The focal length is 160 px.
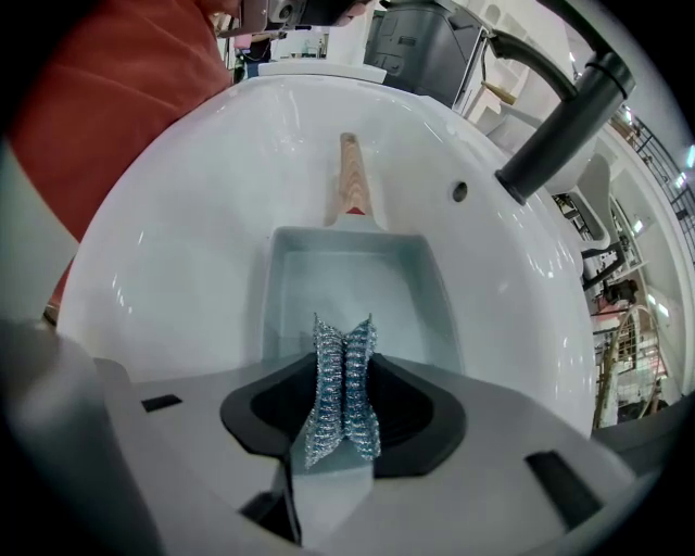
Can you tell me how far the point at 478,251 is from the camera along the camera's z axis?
0.118 meters

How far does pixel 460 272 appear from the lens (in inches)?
5.20

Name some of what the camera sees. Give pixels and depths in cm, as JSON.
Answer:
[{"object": "handle", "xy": [350, 179], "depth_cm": 16.1}, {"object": "silvery steel-wool scrubber", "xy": [342, 391], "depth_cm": 8.0}]

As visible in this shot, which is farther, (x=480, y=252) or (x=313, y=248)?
(x=313, y=248)

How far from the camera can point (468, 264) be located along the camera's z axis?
0.412ft

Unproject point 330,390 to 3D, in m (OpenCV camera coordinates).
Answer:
(-0.009, 0.062, 0.079)

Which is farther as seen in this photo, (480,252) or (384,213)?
(384,213)

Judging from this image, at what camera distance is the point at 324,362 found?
0.284ft

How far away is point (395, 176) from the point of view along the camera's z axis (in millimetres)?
217

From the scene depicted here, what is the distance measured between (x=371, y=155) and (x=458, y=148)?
0.162 meters

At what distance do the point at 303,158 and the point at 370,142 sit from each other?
0.127 metres

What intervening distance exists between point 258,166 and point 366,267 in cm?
18.4

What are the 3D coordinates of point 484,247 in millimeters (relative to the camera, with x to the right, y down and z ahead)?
(115, -25, 113)

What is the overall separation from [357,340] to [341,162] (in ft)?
0.635

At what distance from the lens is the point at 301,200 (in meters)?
0.198

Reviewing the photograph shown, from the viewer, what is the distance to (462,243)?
0.131m

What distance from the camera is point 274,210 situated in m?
0.178

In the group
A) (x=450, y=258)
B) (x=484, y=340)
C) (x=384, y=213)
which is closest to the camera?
(x=484, y=340)
